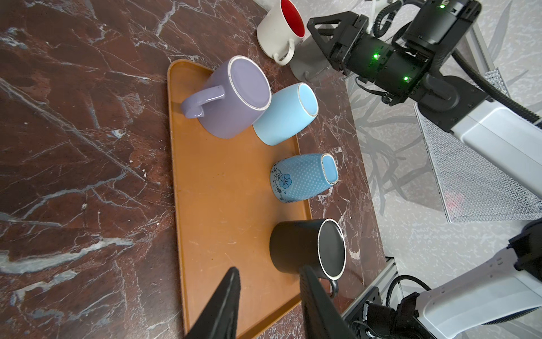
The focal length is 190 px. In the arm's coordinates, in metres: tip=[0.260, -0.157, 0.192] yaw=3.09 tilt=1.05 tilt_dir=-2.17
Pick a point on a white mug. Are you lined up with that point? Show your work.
White mug: pixel (281, 28)
Going straight down, the gripper lands at: (161, 261)
Offset right in the picture: about 0.131 m
Offset up in the picture: about 0.407 m
Picture right, in the arm's axes = (cos(yaw), sin(yaw)) = (cos(3.09), sin(3.09)) = (-0.999, 0.052)
Picture up, in the arm's axes = (-sin(yaw), cos(yaw)) = (-0.052, -0.999)
Move = offset right * picture right + offset up * picture up = 0.131 * (-0.999, 0.052) + 0.407 * (-0.052, -0.999) = (-0.152, -0.400) m
Goal = tip + move = (0.260, -0.157) + (-0.152, -0.400) = (0.108, -0.557) m
Distance to move = sqrt((-0.152)^2 + (-0.400)^2) = 0.428 m
Lined up (within 0.02 m)? 0.428 >= 0.02, so no
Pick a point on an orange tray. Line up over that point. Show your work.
Orange tray: pixel (230, 211)
Going straight down, the gripper lands at: (161, 261)
Offset right in the picture: about 0.084 m
Offset up in the picture: about 0.062 m
Picture right, in the arm's axes = (cos(yaw), sin(yaw)) = (cos(3.09), sin(3.09)) = (-0.999, 0.052)
Picture up, in the arm's axes = (-sin(yaw), cos(yaw)) = (-0.052, -0.999)
Move = offset right * picture right + offset up * picture up = 0.084 * (-0.999, 0.052) + 0.062 * (-0.052, -0.999) = (-0.087, -0.058) m
Goal = tip + move = (0.260, -0.157) + (-0.087, -0.058) = (0.173, -0.215) m
Distance to move = sqrt((-0.087)^2 + (-0.058)^2) = 0.105 m
Lined up before the move (within 0.02 m)? 0.105 >= 0.02, so no
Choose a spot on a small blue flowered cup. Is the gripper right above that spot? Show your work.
Small blue flowered cup: pixel (303, 174)
Going straight down, the gripper lands at: (161, 261)
Offset right in the picture: about 0.172 m
Offset up in the picture: about 0.118 m
Picture right, in the arm's axes = (cos(yaw), sin(yaw)) = (cos(3.09), sin(3.09)) = (-0.999, 0.052)
Picture up, in the arm's axes = (-sin(yaw), cos(yaw)) = (-0.052, -0.999)
Move = offset right * picture right + offset up * picture up = 0.172 * (-0.999, 0.052) + 0.118 * (-0.052, -0.999) = (-0.178, -0.109) m
Goal = tip + move = (0.260, -0.157) + (-0.178, -0.109) = (0.082, -0.266) m
Distance to move = sqrt((-0.178)^2 + (-0.109)^2) = 0.209 m
Lined up (within 0.02 m)? 0.209 >= 0.02, so no
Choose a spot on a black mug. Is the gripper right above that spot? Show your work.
Black mug: pixel (305, 241)
Going straight down, the gripper lands at: (161, 261)
Offset right in the picture: about 0.168 m
Offset up in the picture: about 0.020 m
Picture right, in the arm's axes = (cos(yaw), sin(yaw)) = (cos(3.09), sin(3.09)) = (-0.999, 0.052)
Picture up, in the arm's axes = (-sin(yaw), cos(yaw)) = (-0.052, -0.999)
Move = offset right * picture right + offset up * picture up = 0.168 * (-0.999, 0.052) + 0.020 * (-0.052, -0.999) = (-0.169, -0.011) m
Goal = tip + move = (0.260, -0.157) + (-0.169, -0.011) = (0.091, -0.168) m
Distance to move = sqrt((-0.169)^2 + (-0.011)^2) = 0.169 m
Lined up (within 0.02 m)? 0.169 >= 0.02, so no
